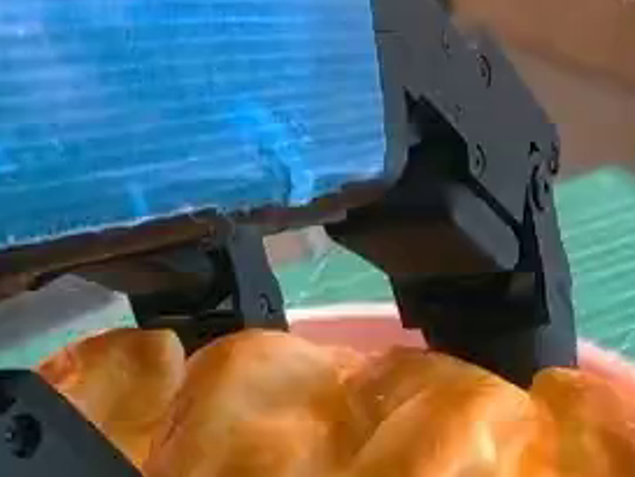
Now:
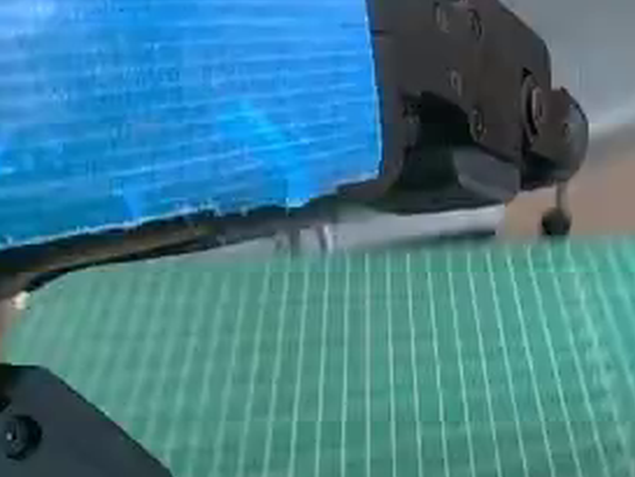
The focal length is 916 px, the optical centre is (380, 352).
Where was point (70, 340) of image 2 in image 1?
out of view
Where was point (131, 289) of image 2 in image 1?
out of view
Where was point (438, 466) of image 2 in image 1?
out of view
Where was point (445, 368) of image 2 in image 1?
out of view
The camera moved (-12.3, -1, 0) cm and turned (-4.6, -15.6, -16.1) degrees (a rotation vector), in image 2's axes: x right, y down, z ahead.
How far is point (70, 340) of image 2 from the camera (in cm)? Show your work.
In image 1: out of view, so can't triangulate
Depth ≈ 41.2 cm
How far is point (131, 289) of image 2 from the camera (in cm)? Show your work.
In image 1: out of view, so can't triangulate
Depth ≈ 43.9 cm
